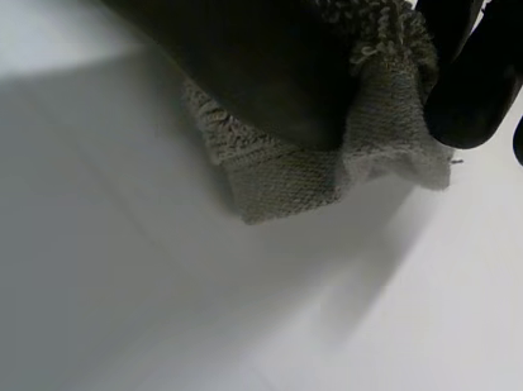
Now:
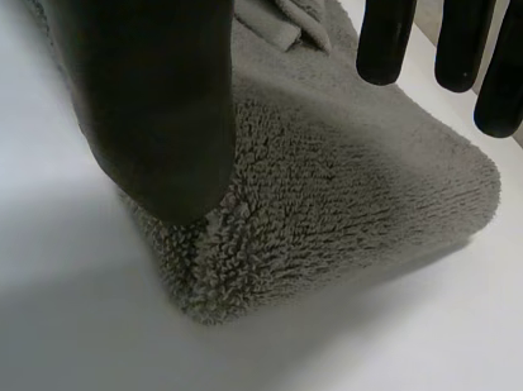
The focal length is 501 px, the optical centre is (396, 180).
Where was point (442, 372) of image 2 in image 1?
out of view
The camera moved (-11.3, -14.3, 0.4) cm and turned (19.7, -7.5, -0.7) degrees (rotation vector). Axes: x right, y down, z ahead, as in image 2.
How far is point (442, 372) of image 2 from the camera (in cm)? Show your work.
Match in image 1: out of view, so can't triangulate
Estimated depth ≈ 20.8 cm
